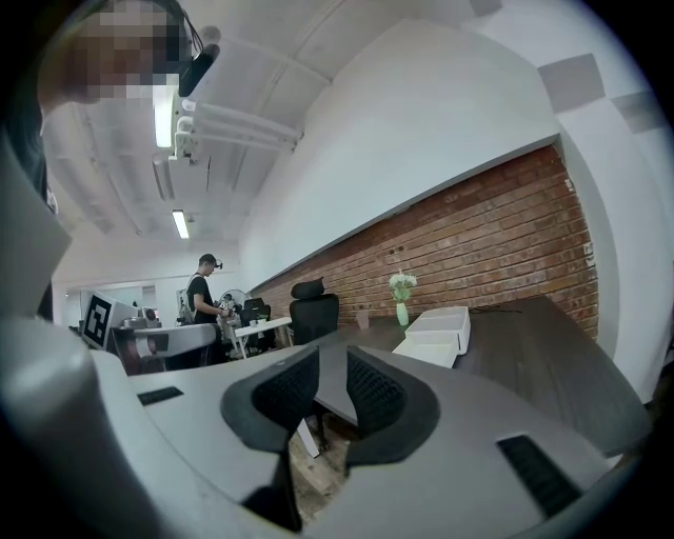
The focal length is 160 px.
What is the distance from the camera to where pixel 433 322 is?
1.886 ft

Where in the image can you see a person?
[203,291]

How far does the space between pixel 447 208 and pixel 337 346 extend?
0.983m

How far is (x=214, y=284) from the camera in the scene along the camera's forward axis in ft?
12.845

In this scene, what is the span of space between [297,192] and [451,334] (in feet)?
6.064

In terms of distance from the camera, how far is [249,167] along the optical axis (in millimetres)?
2168

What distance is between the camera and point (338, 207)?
123.3 cm

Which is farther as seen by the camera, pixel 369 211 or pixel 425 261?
pixel 369 211

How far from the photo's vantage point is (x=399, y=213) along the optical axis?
3.285ft

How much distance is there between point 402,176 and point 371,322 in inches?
38.36

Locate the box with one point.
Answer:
(443, 331)

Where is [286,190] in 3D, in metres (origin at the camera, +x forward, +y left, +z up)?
(1.883, 0.636, 1.009)

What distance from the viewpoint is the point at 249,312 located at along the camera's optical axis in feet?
7.599

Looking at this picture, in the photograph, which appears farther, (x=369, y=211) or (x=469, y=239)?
(x=369, y=211)

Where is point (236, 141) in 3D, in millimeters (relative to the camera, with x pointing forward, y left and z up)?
(1327, 1118, 1420)

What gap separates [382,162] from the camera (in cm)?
89.8

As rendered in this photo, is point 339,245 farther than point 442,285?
Yes

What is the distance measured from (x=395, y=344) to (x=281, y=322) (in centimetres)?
180.5

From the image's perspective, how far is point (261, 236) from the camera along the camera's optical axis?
8.985 ft
